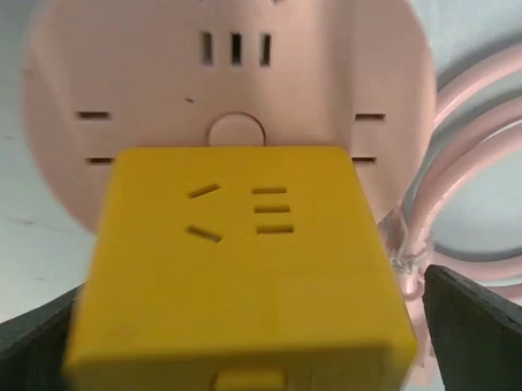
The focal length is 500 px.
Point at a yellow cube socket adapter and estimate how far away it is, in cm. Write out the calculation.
Location: (243, 347)
Endpoints: (74, 319), (408, 319)
Span in the image = 408 − 74 = 334 px
Actual span ≈ 5.5 cm
Depth = focal length × actual span ÷ span in the image = 500 × 5.5 ÷ 334 = 8.2 cm
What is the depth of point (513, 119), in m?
0.158
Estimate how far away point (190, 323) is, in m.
0.080
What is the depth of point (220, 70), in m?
0.110
